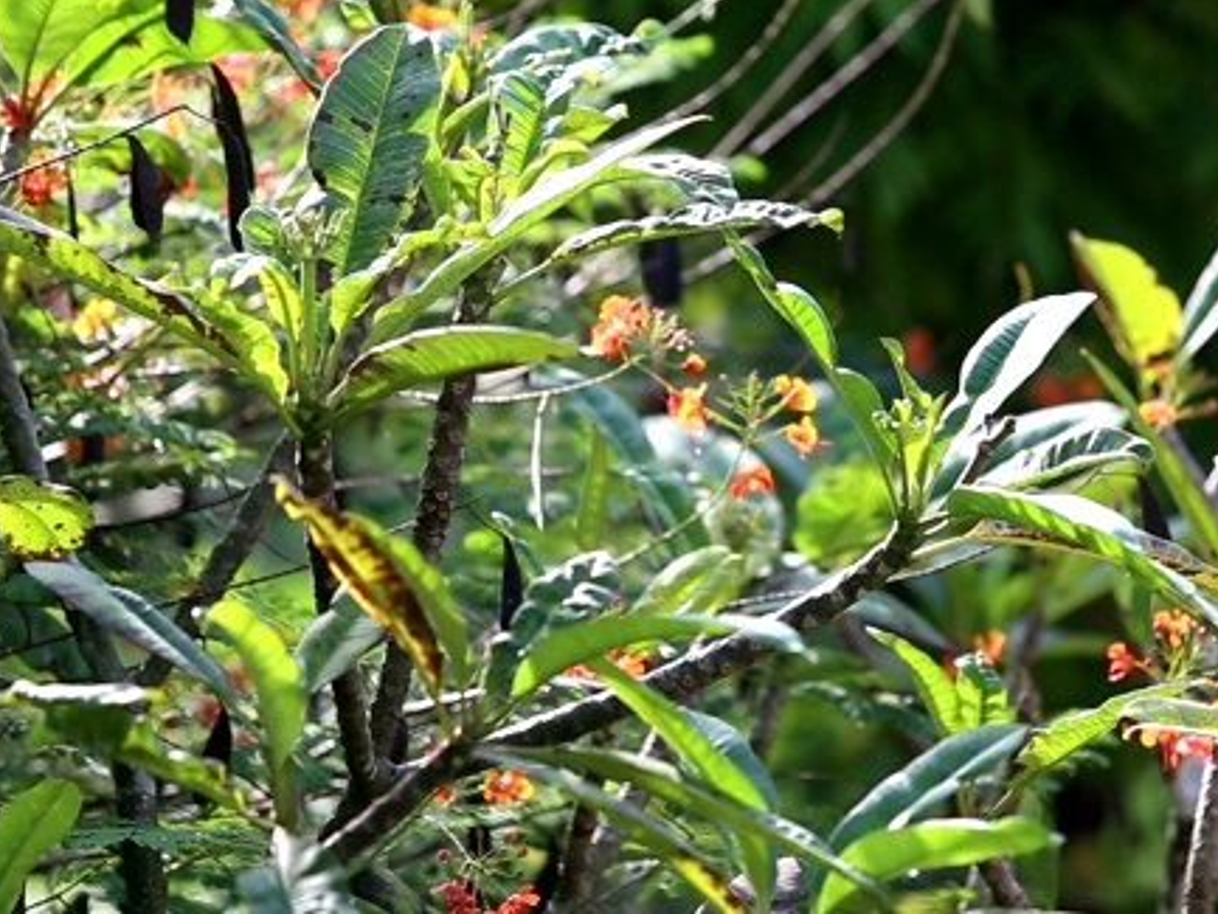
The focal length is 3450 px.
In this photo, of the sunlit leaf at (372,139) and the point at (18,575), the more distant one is the point at (18,575).
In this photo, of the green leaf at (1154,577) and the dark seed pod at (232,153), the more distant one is the dark seed pod.
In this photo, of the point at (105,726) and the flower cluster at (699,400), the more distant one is the flower cluster at (699,400).
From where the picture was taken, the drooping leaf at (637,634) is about 5.2 feet away.
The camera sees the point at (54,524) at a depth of 6.1 feet.
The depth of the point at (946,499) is 5.6 feet.
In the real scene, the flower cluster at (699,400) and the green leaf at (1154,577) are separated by 1.3 feet, point to point.
